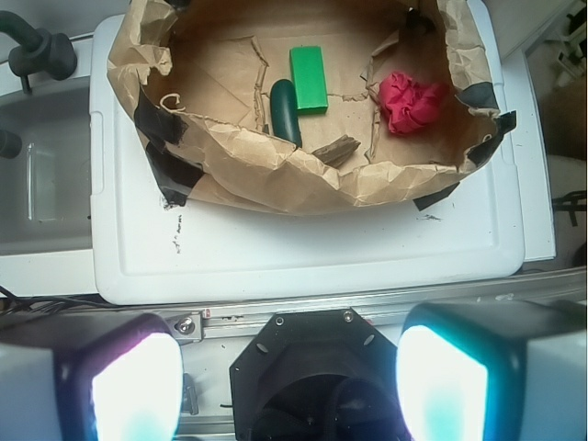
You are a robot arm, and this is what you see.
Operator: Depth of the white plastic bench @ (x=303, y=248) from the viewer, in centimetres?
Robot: It's 28 cm away.
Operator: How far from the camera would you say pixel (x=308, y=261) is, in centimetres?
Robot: 28 cm.
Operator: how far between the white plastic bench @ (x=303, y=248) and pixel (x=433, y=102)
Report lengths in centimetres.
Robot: Around 16 cm.
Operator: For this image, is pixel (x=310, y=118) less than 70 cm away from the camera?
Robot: yes
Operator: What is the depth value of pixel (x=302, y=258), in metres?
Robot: 0.28 m from the camera.
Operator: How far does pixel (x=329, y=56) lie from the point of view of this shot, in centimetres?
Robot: 29 cm or so.
